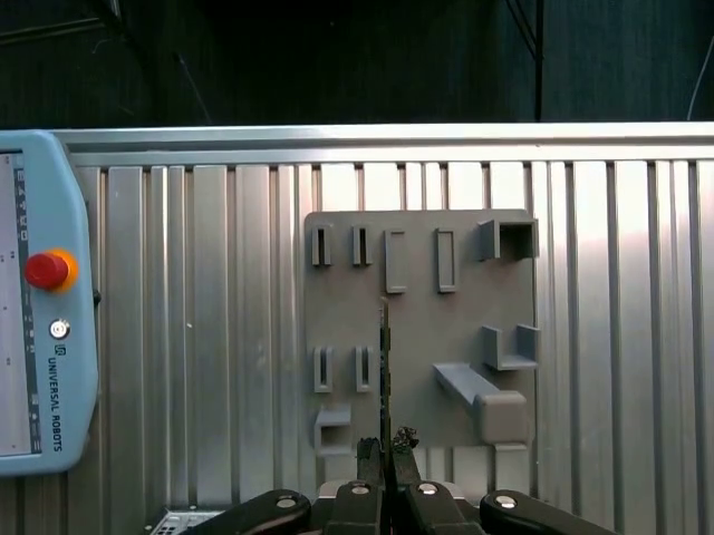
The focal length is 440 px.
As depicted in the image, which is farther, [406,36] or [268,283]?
[406,36]

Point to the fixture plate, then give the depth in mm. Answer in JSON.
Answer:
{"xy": [418, 324], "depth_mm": 404}

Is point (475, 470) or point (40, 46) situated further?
point (40, 46)

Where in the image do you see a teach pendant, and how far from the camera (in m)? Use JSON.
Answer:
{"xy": [35, 333], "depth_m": 0.371}

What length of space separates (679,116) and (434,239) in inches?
50.35

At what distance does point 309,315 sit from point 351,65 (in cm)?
104.9

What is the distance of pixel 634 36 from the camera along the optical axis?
1260mm

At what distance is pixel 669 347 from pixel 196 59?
130.5 centimetres

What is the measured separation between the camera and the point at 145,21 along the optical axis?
49.07 inches

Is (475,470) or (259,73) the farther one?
(259,73)

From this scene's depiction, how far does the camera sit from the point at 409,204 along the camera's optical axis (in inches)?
16.19

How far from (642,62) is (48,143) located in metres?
1.49

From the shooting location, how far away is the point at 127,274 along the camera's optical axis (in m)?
0.41

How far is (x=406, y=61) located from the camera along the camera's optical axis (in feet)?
4.08

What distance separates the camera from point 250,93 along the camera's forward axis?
4.069ft

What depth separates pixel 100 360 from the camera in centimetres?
40.6

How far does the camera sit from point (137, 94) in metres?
1.24

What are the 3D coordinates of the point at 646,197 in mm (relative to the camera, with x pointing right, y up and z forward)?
(277, 72, 416)

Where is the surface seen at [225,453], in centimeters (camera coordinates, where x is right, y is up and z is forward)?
(-11.9, -16.6, 40.6)
